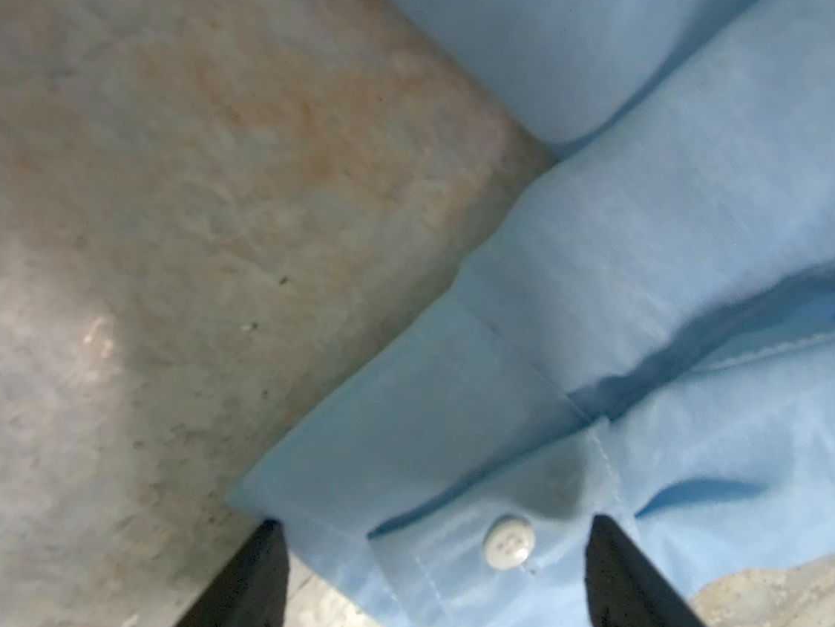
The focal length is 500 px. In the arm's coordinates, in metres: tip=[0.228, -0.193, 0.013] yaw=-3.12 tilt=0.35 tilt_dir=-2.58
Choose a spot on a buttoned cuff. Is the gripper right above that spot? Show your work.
Buttoned cuff: pixel (427, 434)
Where the gripper would land: (427, 530)
Error right in the image ≈ 0.001 m
Error up in the image ≈ 0.018 m
Image right, in the arm's axes = (cos(yaw), sin(yaw)) = (cos(-3.12), sin(-3.12)) = (-1.000, -0.022)
Image up, in the arm's axes = (-sin(yaw), cos(yaw)) = (0.022, -1.000)
Move = error right * image right + error up * image up = 0.001 * (-1.000, -0.022) + 0.018 * (0.022, -1.000) = (-0.001, -0.018) m
Target = tip + move = (0.228, -0.193) + (-0.001, -0.018) = (0.227, -0.211) m
Length of the move = sqrt((-0.001)^2 + (-0.018)^2) = 0.018 m
Lined up (within 0.02 m)? 0.018 < 0.02, so yes
